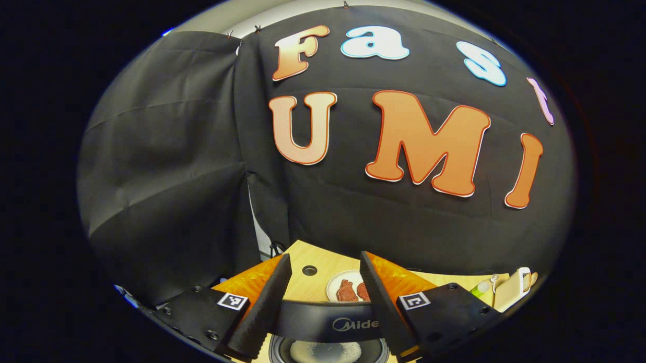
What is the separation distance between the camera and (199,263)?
1.917 feet

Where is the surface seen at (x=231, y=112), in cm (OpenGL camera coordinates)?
(-47.8, 41.1, -70.9)

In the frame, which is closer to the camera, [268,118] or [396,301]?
[396,301]

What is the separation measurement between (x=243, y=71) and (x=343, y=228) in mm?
1018

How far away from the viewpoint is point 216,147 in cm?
67.8

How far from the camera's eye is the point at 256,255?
3.366 ft

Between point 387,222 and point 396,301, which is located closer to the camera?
point 396,301

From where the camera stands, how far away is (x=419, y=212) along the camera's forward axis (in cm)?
47.1

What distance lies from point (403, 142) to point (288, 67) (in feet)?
1.873

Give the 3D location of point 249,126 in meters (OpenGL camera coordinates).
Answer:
(-0.371, 0.315, -0.745)

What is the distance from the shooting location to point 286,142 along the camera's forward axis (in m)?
0.665

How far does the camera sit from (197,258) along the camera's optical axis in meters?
0.577

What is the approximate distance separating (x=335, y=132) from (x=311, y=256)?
0.542 m

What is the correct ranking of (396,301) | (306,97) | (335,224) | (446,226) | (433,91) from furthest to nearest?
(335,224)
(306,97)
(446,226)
(433,91)
(396,301)

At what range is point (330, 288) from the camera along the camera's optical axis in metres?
0.442

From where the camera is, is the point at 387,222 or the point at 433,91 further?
the point at 387,222

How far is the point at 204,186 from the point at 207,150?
0.625 ft

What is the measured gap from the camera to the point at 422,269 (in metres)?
0.516

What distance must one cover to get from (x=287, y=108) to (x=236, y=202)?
0.623 meters

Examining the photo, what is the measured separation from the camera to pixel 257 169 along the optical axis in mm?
850

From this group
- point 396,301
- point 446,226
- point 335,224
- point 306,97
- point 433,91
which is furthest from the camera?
point 335,224

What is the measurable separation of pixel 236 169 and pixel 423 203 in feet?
2.855

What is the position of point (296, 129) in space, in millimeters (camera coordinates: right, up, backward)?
(-102, 235, -622)
